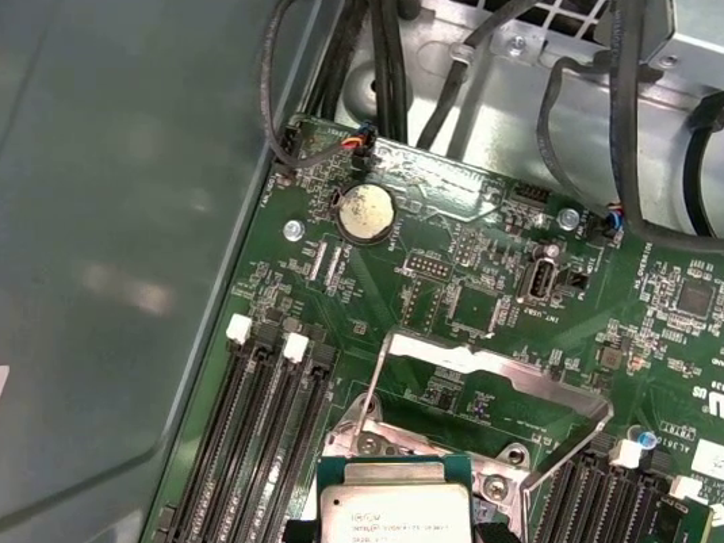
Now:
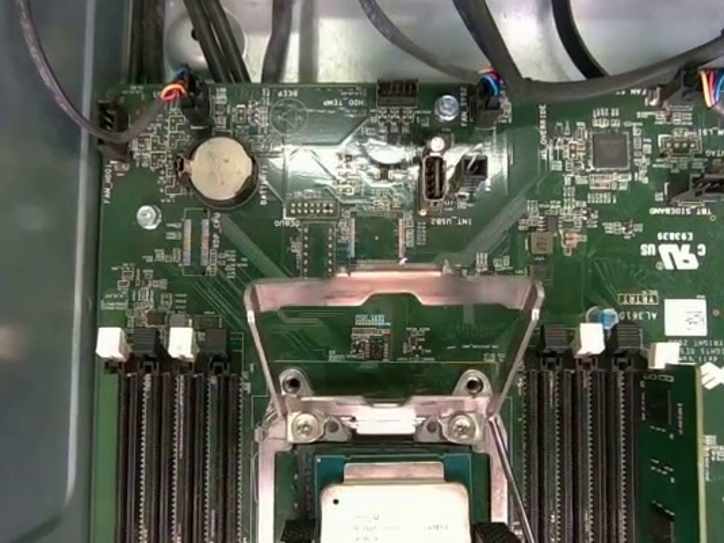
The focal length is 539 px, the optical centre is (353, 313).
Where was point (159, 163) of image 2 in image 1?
[315, 188]
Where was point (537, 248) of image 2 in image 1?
[606, 361]
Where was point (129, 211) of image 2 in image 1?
[278, 220]
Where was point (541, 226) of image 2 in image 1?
[615, 344]
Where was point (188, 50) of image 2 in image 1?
[364, 97]
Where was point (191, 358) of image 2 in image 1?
[299, 361]
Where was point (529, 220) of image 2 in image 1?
[607, 335]
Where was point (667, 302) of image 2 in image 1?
[702, 442]
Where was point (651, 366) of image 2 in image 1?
[672, 493]
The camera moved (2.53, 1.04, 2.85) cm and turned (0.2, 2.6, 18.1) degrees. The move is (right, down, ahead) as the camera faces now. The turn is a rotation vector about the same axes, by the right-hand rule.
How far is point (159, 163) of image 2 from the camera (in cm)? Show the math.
Same point in image 1: (315, 188)
Lens distortion: small
With the camera's turn undone = (315, 188) rotated by (-0.2, -2.6, -18.1) degrees = (254, 211)
Parallax in x = 254 - 159 = 95 px
Pixels from centre = 254 - 353 = -99 px
Depth = (focal length * move right - pixels from centre * move ahead) / parallax = (539 * 2.53 - (-99) * 2.85) / 95 = (1363.67 - (-282.15)) / 95 = 1645.82 / 95 = 17.3 cm
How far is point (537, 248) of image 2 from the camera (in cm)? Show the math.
Same point in image 1: (606, 361)
Lens distortion: small
With the camera's turn undone = (606, 361) rotated by (-0.2, -2.6, -18.1) degrees = (580, 286)
Parallax in x = 580 - 537 = 43 px
Pixels from centre = 580 - 353 = 227 px
Depth = (focal length * move right - pixels from centre * move ahead) / parallax = (539 * 2.53 - 227 * 2.85) / 43 = (1363.67 - 646.95) / 43 = 716.72 / 43 = 16.7 cm
